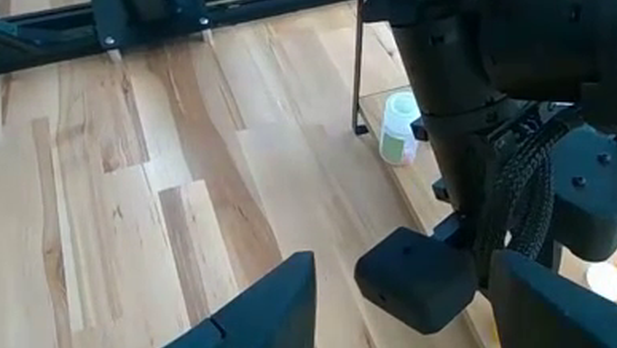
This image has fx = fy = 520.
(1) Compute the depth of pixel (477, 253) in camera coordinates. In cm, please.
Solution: About 27.3 cm.
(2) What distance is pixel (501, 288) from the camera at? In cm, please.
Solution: About 9.6 cm.
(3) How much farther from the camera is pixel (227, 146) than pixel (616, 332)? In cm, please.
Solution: About 47.6 cm.
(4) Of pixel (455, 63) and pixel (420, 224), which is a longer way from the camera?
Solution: Pixel (420, 224).
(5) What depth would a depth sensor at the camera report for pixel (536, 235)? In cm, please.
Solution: About 25.2 cm.
